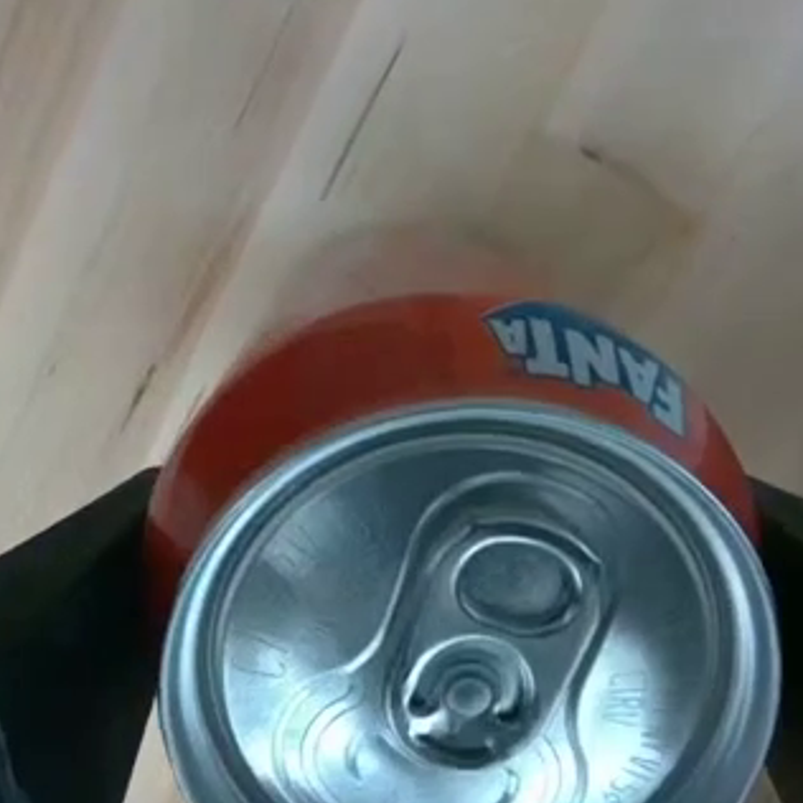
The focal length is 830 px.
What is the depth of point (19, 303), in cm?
18.4
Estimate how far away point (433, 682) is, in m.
0.073
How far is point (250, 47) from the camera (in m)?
0.172
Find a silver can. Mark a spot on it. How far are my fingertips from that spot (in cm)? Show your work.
Where the fingertips would meet: pixel (455, 513), depth ≈ 10.9 cm
Silver can: pixel (473, 628), depth ≈ 7.3 cm
Ahead = object depth - fingertip depth = 7.3 - 10.9 = -3.6 cm
Right of the fingertips ≈ -0.2 cm
Down from the fingertips ≈ 0.4 cm
Distance = √(ahead² + right² + down²) = √((-3.6)² + (-0.2)² + 0.4²) = 3.6 cm
